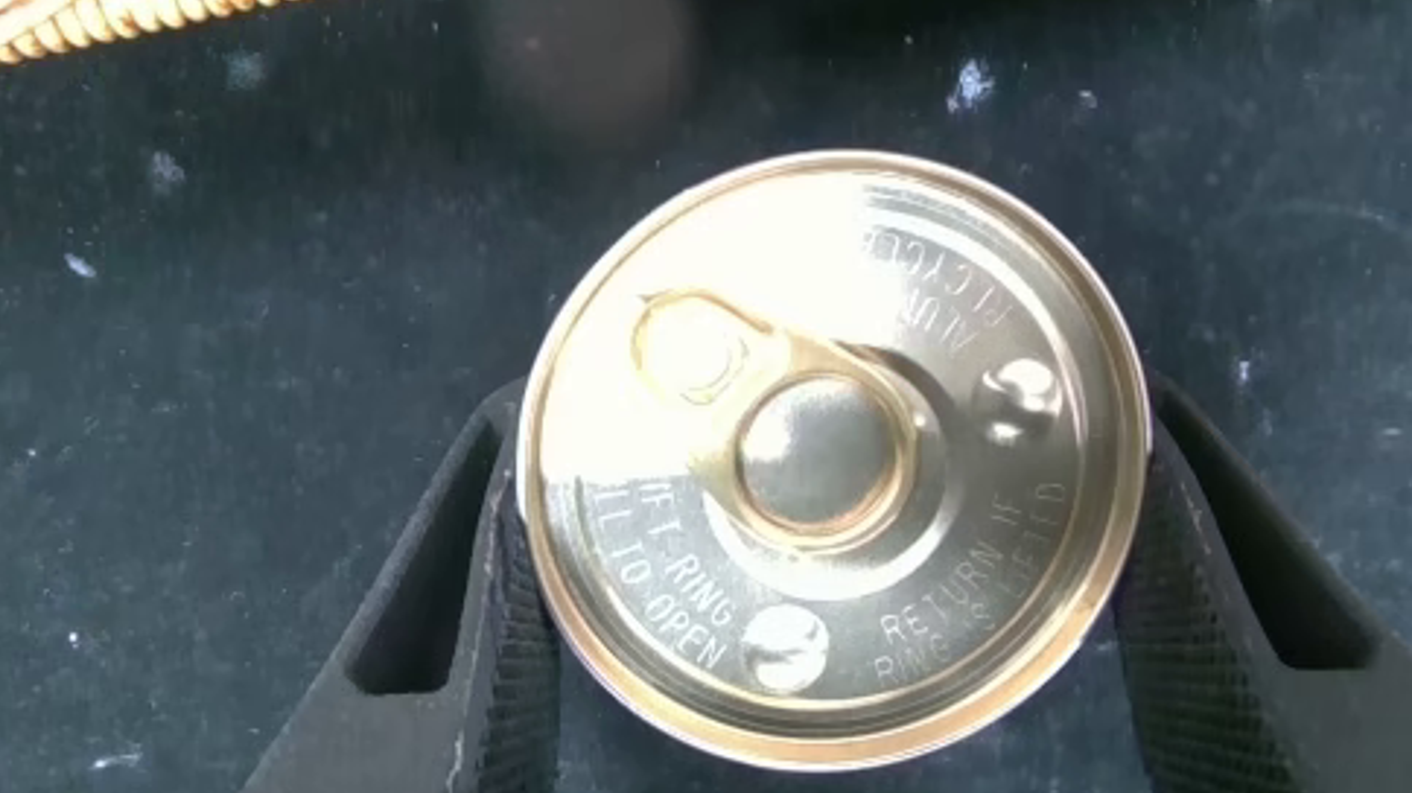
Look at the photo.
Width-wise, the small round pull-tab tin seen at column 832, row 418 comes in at 6.7 centimetres.
